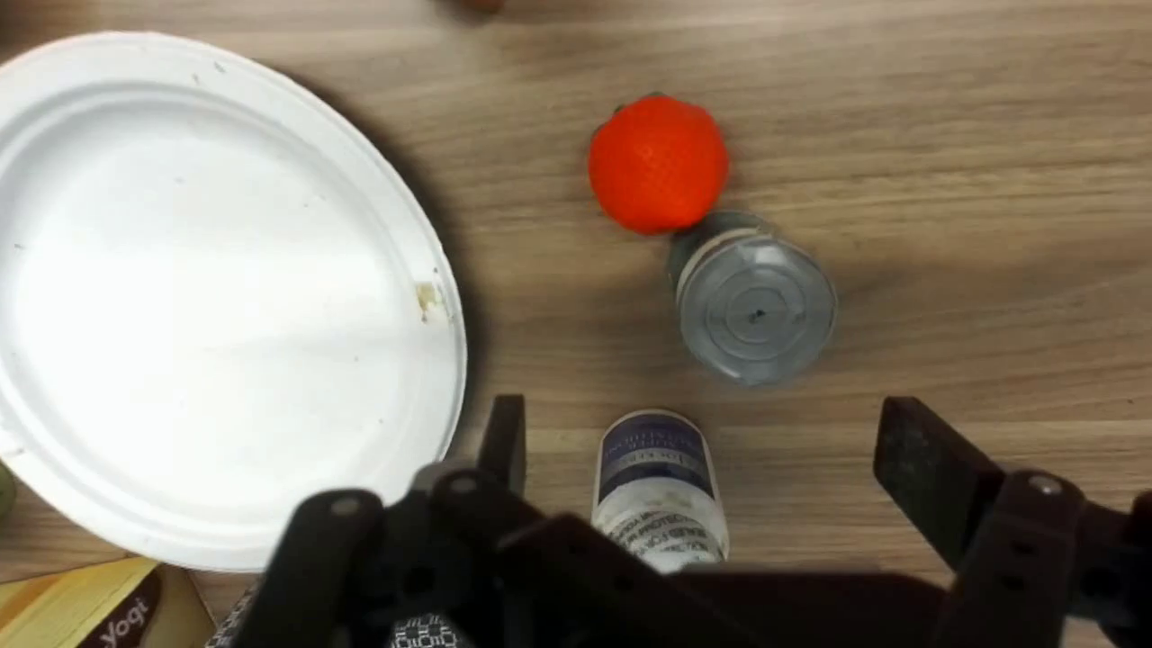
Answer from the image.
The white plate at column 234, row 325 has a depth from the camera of 0.271 meters.
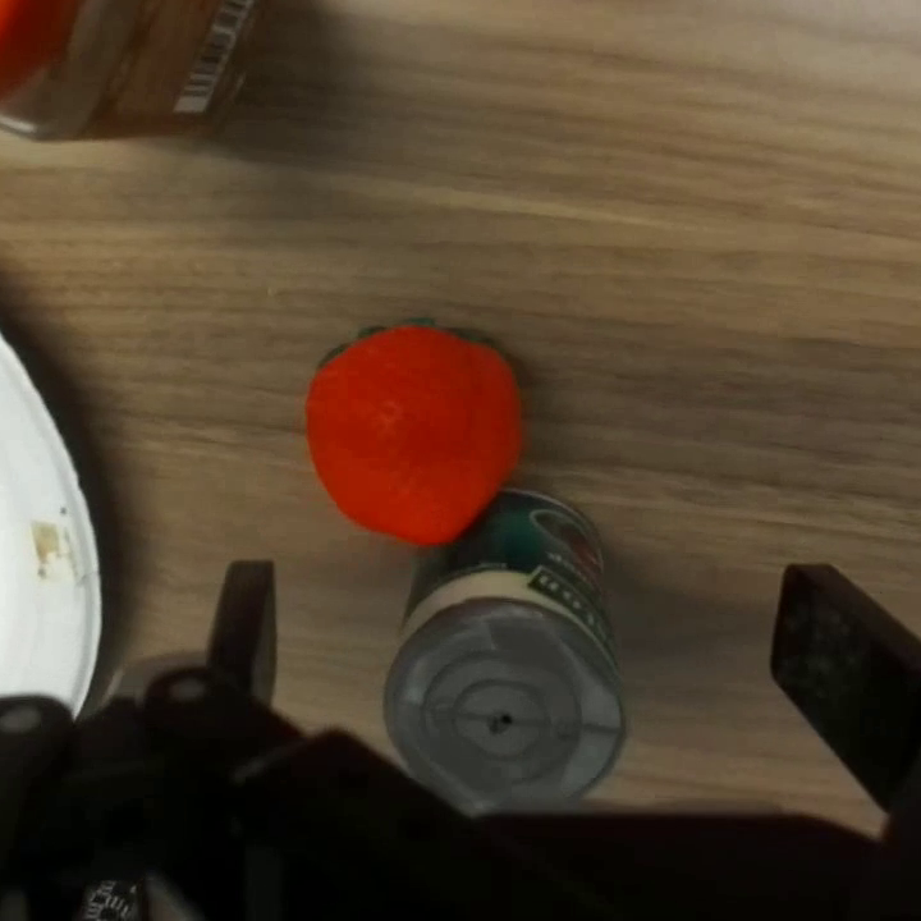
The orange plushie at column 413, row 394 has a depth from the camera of 0.180 meters.
